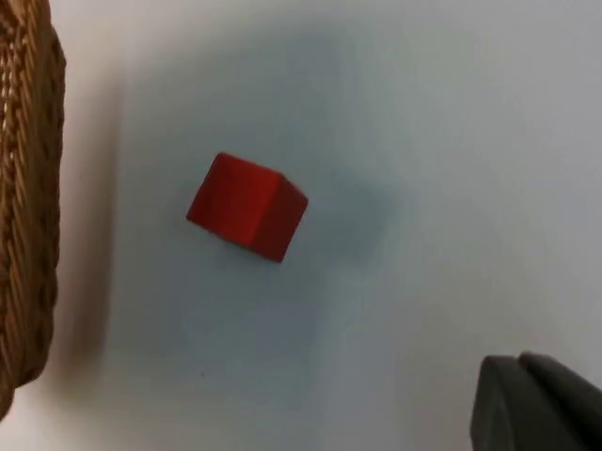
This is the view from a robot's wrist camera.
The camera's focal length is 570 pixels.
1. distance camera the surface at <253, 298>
37.8 centimeters or so.
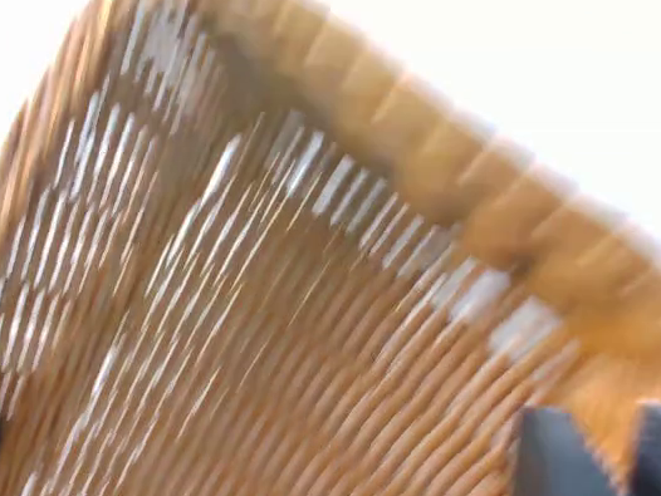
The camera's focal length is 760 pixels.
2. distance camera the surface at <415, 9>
33.5 centimeters or so.
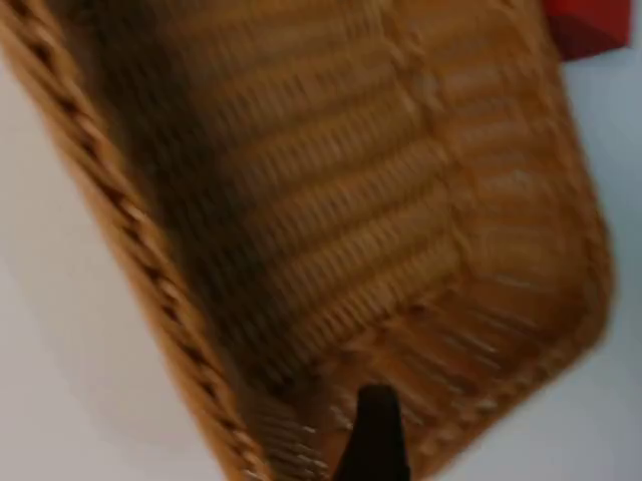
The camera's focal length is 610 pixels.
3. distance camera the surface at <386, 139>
29.3 centimeters or so.
